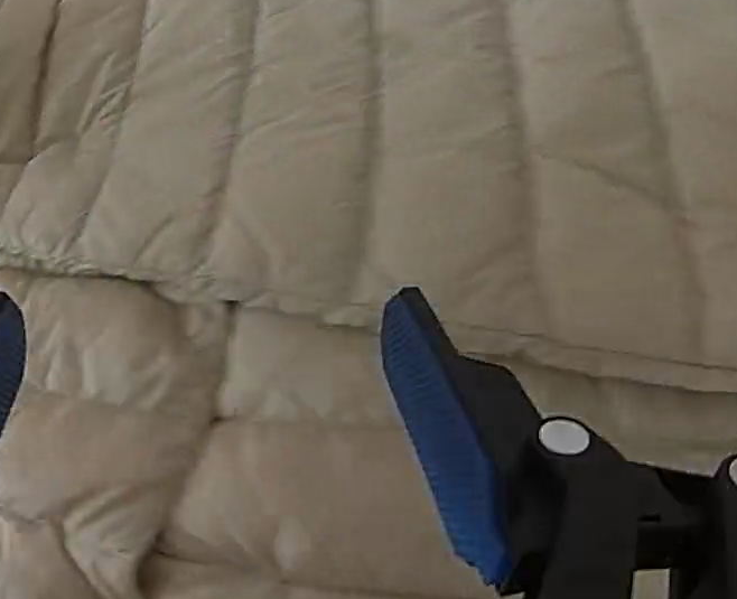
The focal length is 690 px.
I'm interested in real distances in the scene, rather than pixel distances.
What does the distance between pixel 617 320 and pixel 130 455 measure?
0.14 meters

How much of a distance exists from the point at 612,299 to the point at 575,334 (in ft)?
0.05

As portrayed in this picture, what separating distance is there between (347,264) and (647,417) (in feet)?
0.31

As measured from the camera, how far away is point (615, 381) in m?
0.17

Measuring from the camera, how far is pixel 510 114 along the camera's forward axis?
0.21 meters

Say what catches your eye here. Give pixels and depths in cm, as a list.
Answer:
- cream quilted jacket (317, 133): 21.2 cm

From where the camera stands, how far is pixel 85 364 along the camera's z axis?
0.622 feet

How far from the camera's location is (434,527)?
16.5 cm

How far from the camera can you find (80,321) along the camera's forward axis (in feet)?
0.64

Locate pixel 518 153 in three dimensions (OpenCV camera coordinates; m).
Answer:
(0.046, -0.042, 0.203)

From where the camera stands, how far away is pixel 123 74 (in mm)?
228

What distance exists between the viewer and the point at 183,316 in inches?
7.60

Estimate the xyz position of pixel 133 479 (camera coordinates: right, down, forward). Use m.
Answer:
(-0.059, 0.051, 0.175)

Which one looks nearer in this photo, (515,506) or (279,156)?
(515,506)

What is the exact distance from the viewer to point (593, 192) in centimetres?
19.7

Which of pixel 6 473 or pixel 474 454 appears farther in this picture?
pixel 6 473

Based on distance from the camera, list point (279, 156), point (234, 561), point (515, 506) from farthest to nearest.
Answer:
point (279, 156), point (234, 561), point (515, 506)

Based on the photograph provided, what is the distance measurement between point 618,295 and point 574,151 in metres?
0.05
